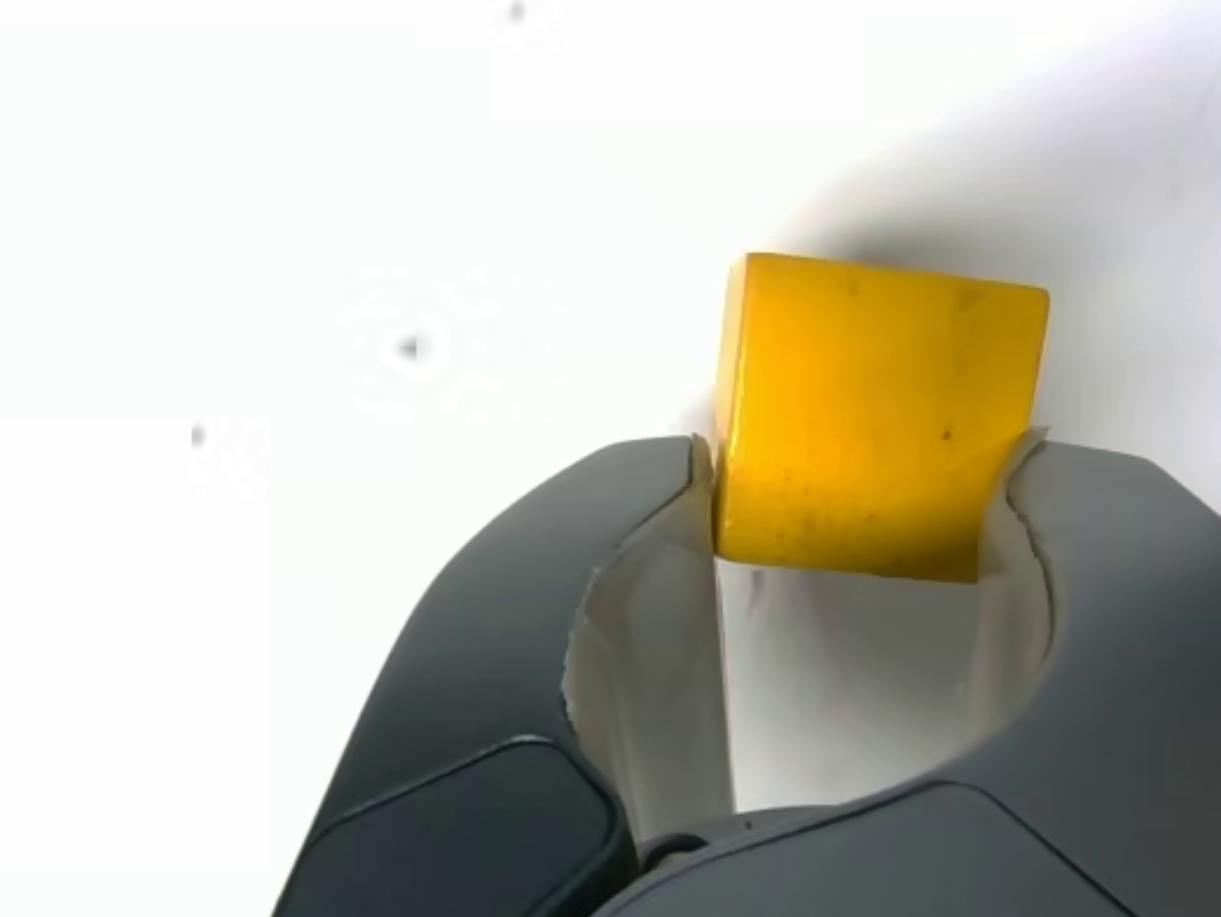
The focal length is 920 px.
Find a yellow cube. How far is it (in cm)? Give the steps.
Pixel: (873, 387)
Edge pixels: (856, 570), (891, 270)
Apparent span = sqrt((891 - 856)^2 + (570 - 270)^2) = 302 px
Real span: about 3.8 cm
Depth = focal length * real span / apparent span = 920 * 3.8 / 302 = 11.6 cm
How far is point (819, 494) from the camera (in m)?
0.117
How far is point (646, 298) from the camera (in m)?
0.210
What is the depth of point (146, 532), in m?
0.226
